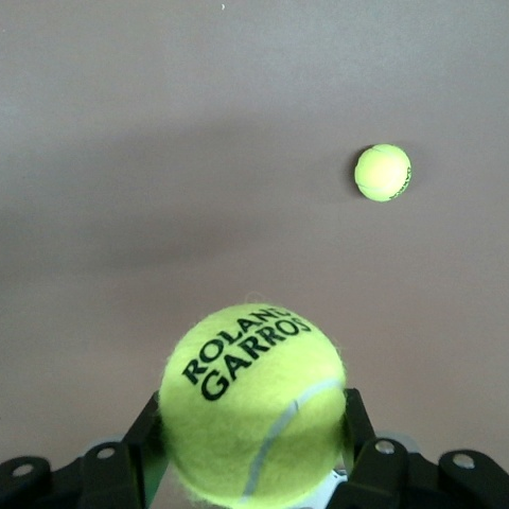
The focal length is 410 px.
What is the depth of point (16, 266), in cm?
56.7
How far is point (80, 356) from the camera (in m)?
0.628
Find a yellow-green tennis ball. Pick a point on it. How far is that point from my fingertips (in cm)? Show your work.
Where the fingertips would meet: at (256, 405), depth ≈ 16.4 cm
Yellow-green tennis ball: at (383, 167), depth ≈ 47.4 cm
Ahead = object depth - fingertip depth = 47.4 - 16.4 = 31.0 cm
Right of the fingertips ≈ 12.6 cm
Down from the fingertips ≈ -16.3 cm
Distance = √(ahead² + right² + down²) = √(31.0² + 12.6² + (-16.3)²) = 37.2 cm
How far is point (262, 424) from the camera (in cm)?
11.9
